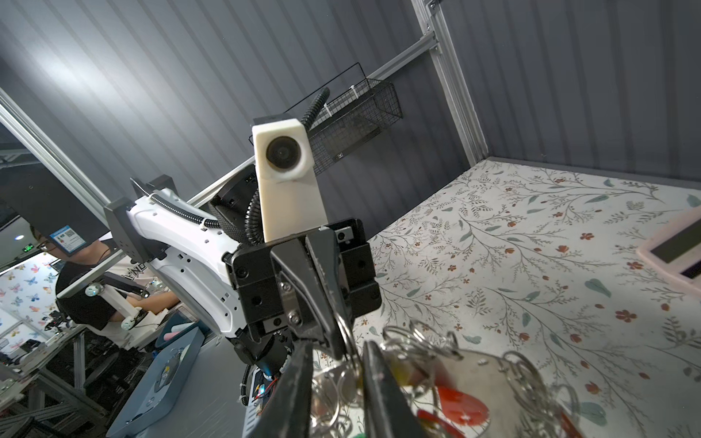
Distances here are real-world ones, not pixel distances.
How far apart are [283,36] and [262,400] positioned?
805mm

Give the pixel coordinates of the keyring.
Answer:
[482,379]

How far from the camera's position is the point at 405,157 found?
0.80m

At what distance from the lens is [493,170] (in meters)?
0.69

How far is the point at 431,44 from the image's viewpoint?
0.70 meters

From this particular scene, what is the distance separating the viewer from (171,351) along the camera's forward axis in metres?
0.86

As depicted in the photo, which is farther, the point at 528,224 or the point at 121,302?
the point at 121,302

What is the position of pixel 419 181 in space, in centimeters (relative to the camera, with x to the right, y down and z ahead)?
(27.7, -10.2, 83.1)

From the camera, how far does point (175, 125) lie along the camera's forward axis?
65.9 centimetres

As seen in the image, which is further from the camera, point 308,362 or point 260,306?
point 260,306

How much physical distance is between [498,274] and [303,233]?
0.41 m

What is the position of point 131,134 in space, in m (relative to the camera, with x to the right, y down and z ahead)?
(-0.543, -0.196, 0.646)

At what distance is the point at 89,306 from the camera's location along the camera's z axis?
1.09m

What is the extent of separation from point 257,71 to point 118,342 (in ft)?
4.35

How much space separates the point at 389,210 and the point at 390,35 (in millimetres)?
482

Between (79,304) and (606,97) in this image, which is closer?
(606,97)

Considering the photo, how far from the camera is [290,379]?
0.07m

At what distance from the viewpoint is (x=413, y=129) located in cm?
77.8
